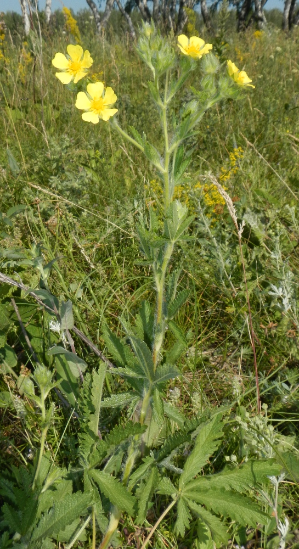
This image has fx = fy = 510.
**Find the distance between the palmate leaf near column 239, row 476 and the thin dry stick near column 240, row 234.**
233 millimeters

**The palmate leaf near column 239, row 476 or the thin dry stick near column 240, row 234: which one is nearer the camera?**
The palmate leaf

